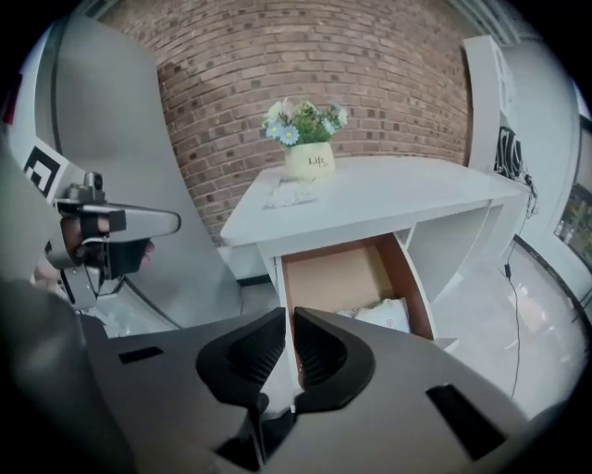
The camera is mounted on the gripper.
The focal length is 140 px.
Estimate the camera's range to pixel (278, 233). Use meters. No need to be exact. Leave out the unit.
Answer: 0.15
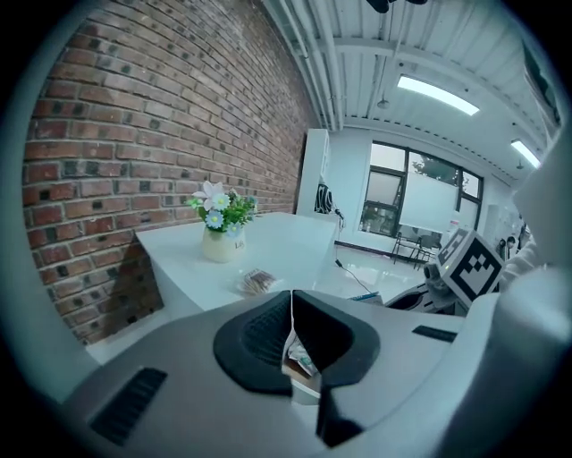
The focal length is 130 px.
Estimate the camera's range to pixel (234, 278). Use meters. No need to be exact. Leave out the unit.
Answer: 0.26
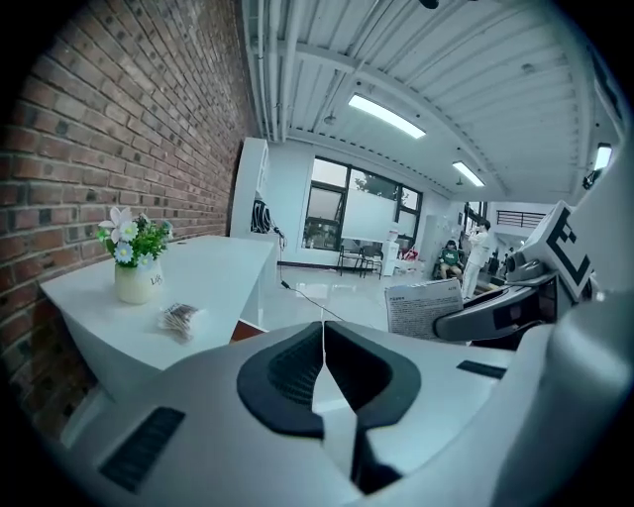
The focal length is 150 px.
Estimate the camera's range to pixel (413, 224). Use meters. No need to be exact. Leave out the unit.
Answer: 3.96
